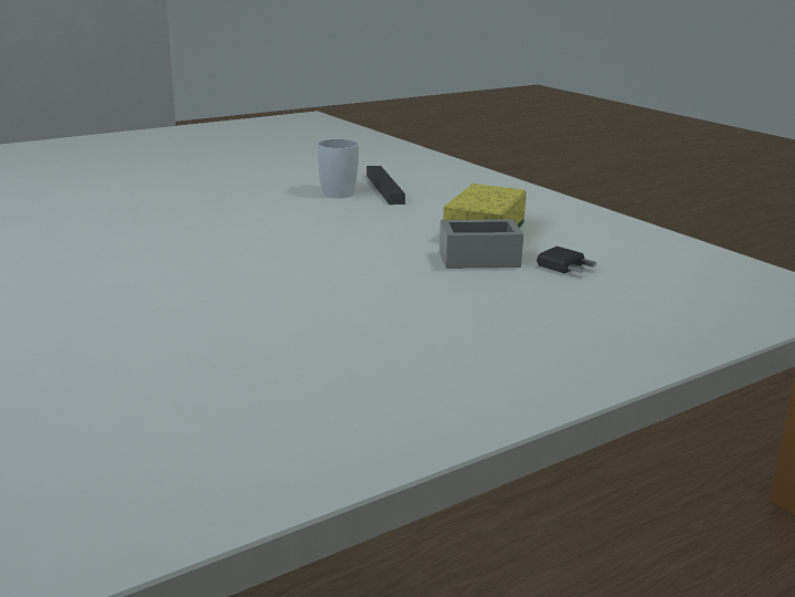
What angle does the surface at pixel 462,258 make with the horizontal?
90°
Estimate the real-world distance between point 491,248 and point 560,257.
6.8 centimeters
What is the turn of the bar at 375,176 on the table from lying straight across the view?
77°
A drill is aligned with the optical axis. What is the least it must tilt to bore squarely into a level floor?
68°
